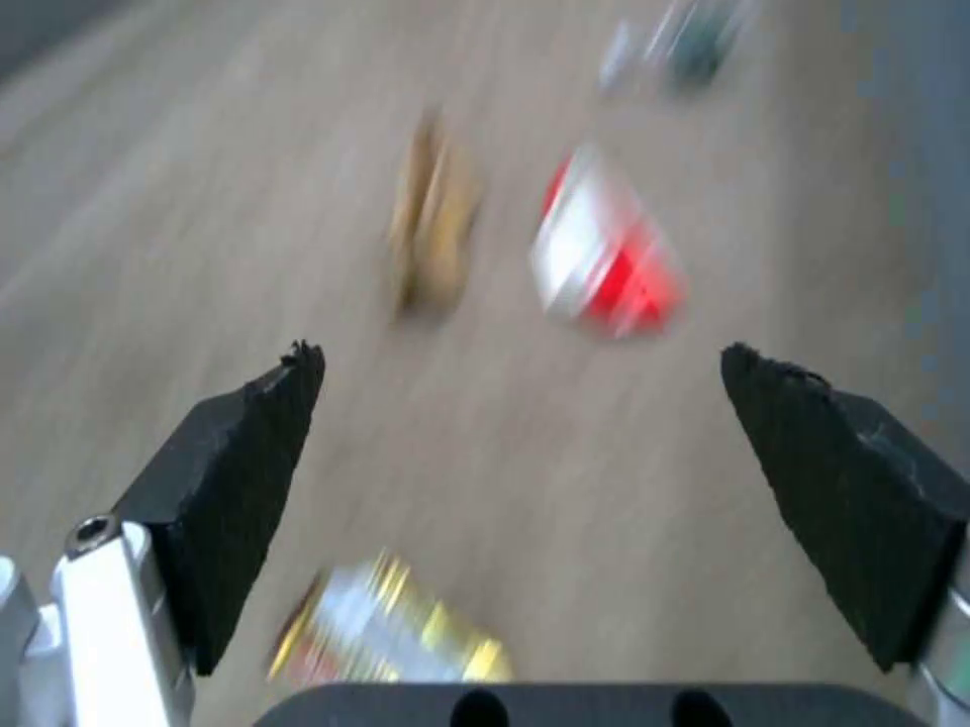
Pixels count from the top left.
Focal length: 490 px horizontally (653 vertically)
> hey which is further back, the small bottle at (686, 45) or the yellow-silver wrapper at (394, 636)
the small bottle
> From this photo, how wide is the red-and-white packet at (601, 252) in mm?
139 millimeters
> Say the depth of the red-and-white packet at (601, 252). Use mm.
437 millimeters
